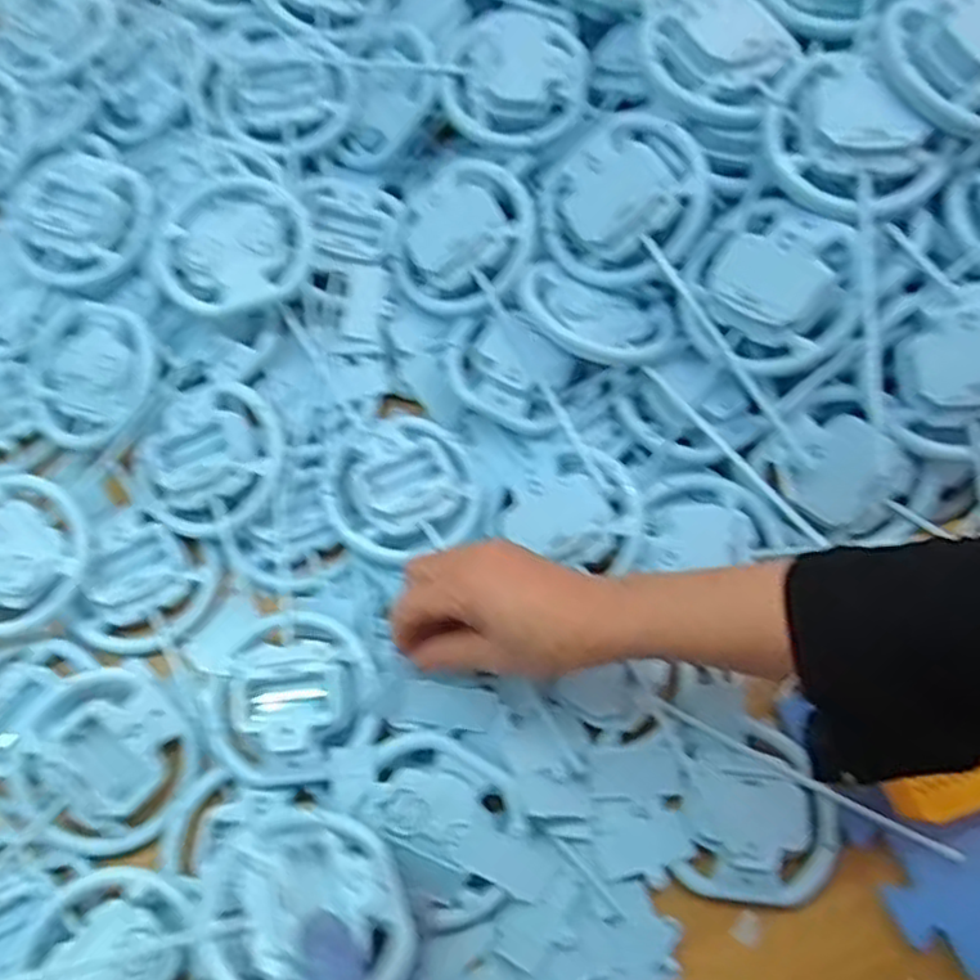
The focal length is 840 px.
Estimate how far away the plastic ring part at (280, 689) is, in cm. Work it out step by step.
Opposite edges: (290, 611), (290, 787)
Real size ≈ 10.2 cm
Size in pixels = 787 − 611 = 176 px
Depth = focal length × real size / size in pixels = 840 × 10.2 / 176 = 48.7 cm
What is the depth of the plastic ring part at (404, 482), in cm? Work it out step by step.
Opposite edges: (328, 517), (468, 461)
Real size ≈ 9.6 cm
Size in pixels = √((468 − 328)² + (517 − 461)²) = 151 px
Depth = focal length × real size / size in pixels = 840 × 9.6 / 151 = 53.4 cm
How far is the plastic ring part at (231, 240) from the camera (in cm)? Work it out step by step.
Opposite edges: (151, 251), (312, 250)
Real size ≈ 10.8 cm
Size in pixels = √((312 − 151)² + (251 − 250)²) = 161 px
Depth = focal length × real size / size in pixels = 840 × 10.8 / 161 = 56.3 cm
